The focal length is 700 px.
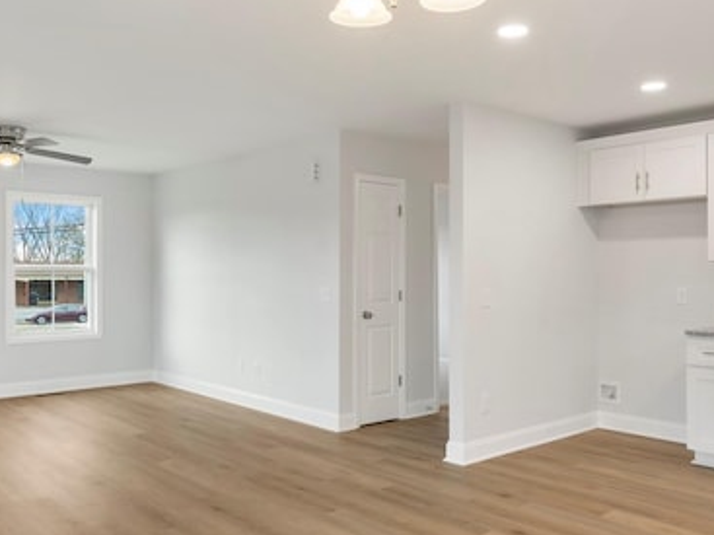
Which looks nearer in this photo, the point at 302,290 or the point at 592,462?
the point at 592,462

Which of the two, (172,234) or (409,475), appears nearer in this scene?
(409,475)

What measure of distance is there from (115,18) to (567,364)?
415 cm

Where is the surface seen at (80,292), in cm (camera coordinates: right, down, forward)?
(-317, 29, 807)

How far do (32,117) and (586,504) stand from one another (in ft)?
15.5

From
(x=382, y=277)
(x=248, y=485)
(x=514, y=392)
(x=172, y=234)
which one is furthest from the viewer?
(x=172, y=234)

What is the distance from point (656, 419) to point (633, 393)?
0.26 metres

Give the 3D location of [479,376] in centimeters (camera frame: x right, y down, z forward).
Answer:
(86, 76, 489)

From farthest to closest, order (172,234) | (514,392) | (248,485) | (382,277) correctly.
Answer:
(172,234), (382,277), (514,392), (248,485)

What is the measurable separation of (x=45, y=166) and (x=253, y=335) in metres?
3.06

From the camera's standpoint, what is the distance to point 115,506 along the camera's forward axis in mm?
4001

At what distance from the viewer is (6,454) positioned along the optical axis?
17.0ft

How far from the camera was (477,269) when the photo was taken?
4.88 metres

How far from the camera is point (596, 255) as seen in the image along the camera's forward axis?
5.84m

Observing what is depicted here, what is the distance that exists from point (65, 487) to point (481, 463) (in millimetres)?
2690

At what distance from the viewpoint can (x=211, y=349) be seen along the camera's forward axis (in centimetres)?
739

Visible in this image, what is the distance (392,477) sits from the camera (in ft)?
14.8

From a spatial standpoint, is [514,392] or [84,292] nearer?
[514,392]

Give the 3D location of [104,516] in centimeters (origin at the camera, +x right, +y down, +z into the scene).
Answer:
(-138, 135, 385)

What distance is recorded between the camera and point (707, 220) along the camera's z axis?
5.05 metres

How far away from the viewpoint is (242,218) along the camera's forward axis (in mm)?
6912

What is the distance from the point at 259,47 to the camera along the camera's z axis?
143 inches

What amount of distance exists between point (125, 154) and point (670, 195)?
501 centimetres
